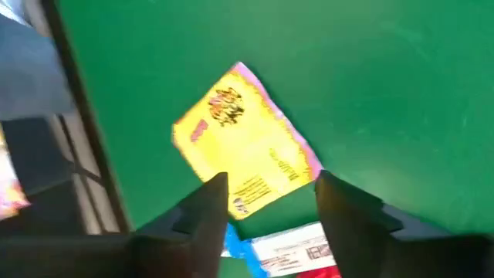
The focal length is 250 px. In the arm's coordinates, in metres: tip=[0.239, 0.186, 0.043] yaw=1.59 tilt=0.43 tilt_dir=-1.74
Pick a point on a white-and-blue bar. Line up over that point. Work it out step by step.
White-and-blue bar: pixel (287, 249)
Spot straight below the gripper: (300, 151)
Error right in the picture ≈ -0.003 m
Error up in the picture ≈ -0.065 m
Picture right, in the arm's axes = (cos(yaw), sin(yaw)) = (cos(1.59), sin(1.59)) = (-0.019, 1.000)
Picture up, in the arm's axes = (-sin(yaw), cos(yaw)) = (-1.000, -0.019)
Move = error right · picture right + error up · picture up = -0.003 · (-0.019, 1.000) + (-0.065) · (-1.000, -0.019) = (0.065, -0.002) m
New position = tip + move = (0.239, 0.186) + (0.065, -0.002) = (0.304, 0.184) m
Length of the move = √(0.065² + (-0.002)²) = 0.065 m
Already lined up (within 0.02 m)? 0.065 ≥ 0.02, so no
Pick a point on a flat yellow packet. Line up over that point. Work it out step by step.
Flat yellow packet: pixel (243, 147)
Spot straight below the gripper: (300, 151)
Error right in the picture ≈ -0.037 m
Error up in the picture ≈ -0.001 m
Picture right, in the arm's axes = (cos(yaw), sin(yaw)) = (cos(1.59), sin(1.59)) = (-0.019, 1.000)
Picture up, in the arm's axes = (-sin(yaw), cos(yaw)) = (-1.000, -0.019)
Move = error right · picture right + error up · picture up = -0.037 · (-0.019, 1.000) + (-0.001) · (-1.000, -0.019) = (0.002, -0.037) m
New position = tip + move = (0.239, 0.186) + (0.002, -0.037) = (0.241, 0.149) m
Length of the move = √(0.002² + (-0.037)²) = 0.037 m
Already lined up (within 0.02 m)? 0.037 ≥ 0.02, so no
